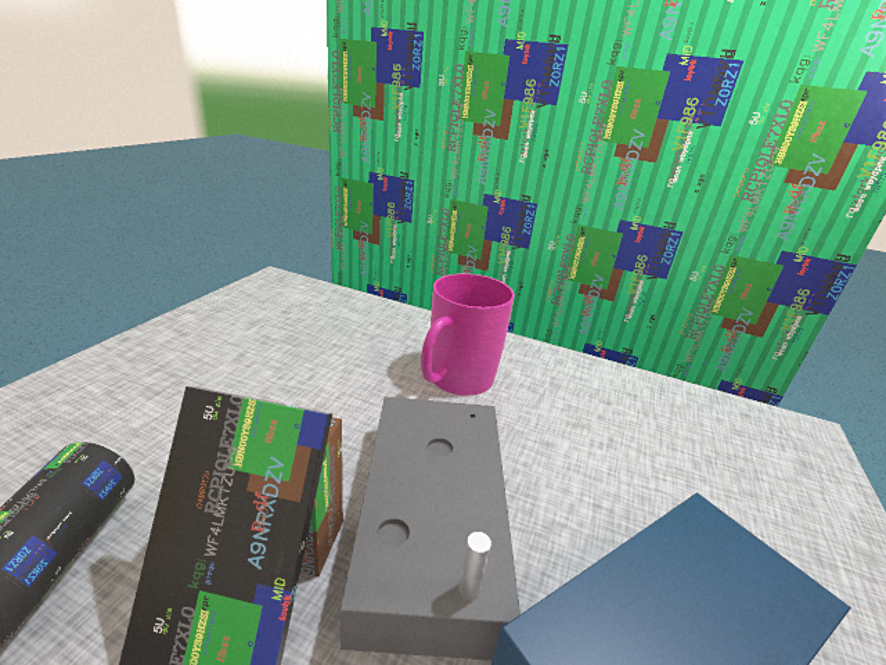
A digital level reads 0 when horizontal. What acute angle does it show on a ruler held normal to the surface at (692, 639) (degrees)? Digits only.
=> 90
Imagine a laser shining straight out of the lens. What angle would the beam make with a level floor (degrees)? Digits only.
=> 29
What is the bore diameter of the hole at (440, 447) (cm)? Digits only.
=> 2.1
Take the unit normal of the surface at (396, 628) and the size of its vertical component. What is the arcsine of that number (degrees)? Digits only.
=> 0
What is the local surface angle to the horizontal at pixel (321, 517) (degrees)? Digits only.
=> 90
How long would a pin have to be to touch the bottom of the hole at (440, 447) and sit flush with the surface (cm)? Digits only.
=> 0.4
